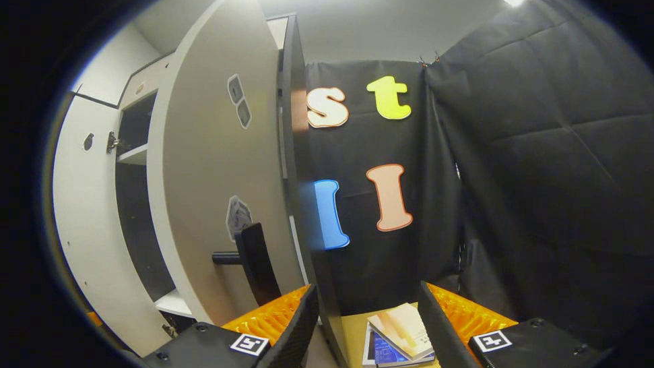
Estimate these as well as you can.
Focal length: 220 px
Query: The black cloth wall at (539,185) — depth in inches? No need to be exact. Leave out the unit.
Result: 15
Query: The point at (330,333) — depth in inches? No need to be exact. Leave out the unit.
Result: 13
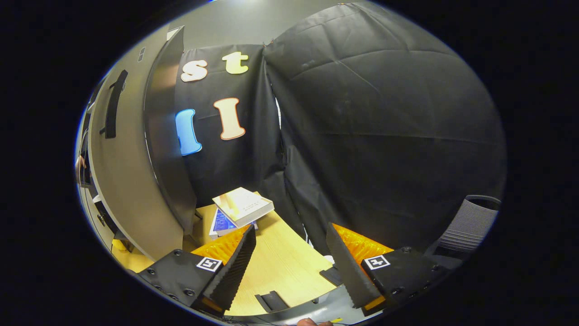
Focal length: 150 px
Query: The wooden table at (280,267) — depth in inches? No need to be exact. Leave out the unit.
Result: 12
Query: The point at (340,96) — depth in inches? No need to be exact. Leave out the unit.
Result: 20
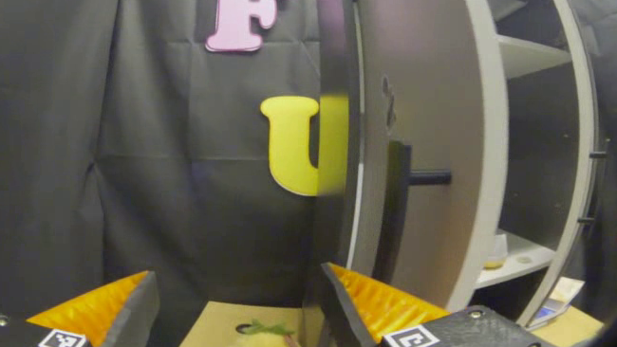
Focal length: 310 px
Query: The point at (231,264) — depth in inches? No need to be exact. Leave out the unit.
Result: 38
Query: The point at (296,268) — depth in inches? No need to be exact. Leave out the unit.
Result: 40
